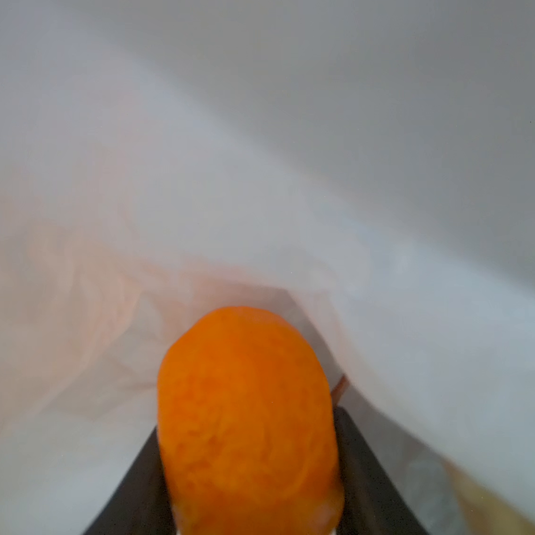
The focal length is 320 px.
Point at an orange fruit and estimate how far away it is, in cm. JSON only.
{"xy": [247, 443], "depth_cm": 6.9}
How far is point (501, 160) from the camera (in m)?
0.111
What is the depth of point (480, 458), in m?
0.097
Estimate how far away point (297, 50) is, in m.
0.150
